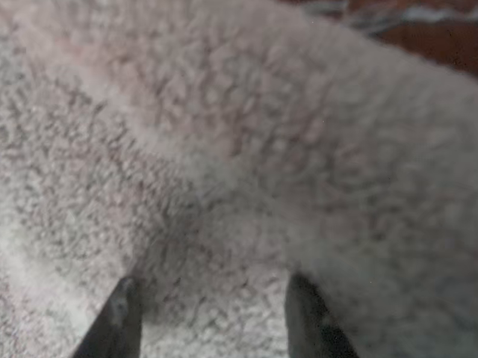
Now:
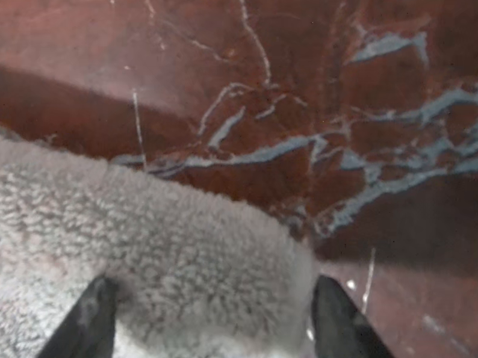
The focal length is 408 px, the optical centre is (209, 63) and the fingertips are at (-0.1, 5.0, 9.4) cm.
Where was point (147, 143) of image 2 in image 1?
out of view
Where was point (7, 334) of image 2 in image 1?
[158, 196]
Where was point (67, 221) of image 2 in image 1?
[270, 64]
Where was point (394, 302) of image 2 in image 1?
out of view
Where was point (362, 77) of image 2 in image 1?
out of view
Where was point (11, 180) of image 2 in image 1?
[198, 1]
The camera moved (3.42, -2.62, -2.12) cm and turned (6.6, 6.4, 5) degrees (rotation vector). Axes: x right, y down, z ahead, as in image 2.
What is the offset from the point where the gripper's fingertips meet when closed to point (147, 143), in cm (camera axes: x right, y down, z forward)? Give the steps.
Same point in image 1: out of view, so can't triangulate
Depth ≈ 10.4 cm
Right of the camera = (x - centre x) · depth / focal length = (147 - 209) · 10.4 / 408 = -1.6 cm
Down from the camera = (y - centre y) · depth / focal length = (143 - 63) · 10.4 / 408 = 2.0 cm
From the fingertips = (right, down, depth) - fingertips = (-1.6, 2.0, 10.4) - (-0.1, 5.0, 9.4) = (-1.5, -3.0, 1.0) cm
Is that point where the fingertips would close? no
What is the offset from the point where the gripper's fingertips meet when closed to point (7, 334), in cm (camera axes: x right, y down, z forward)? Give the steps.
Same point in image 1: (158, 196)
Lens distortion: small
With the camera's turn undone = (158, 196) rotated by (-6.6, -6.4, -5) degrees = (122, 260)
Shift in x = 122 - 7 = 115 px
Pixels from centre = 122 - 209 = -87 px
Depth = (focal length · move right - pixels from centre · move ahead) / shift = (408 · 3.42 - (-87) · (-2.12)) / 115 = (1395.36 - 184.44) / 115 = 1210.92 / 115 = 10.5 cm
Right of the camera ≈ -5.2 cm
Down from the camera ≈ 6.5 cm
From the fingertips = (right, down, depth) - fingertips = (-5.2, 6.5, 10.5) - (-0.1, 5.0, 9.4) = (-5.1, 1.5, 1.1) cm
Is that point where the fingertips would close? no
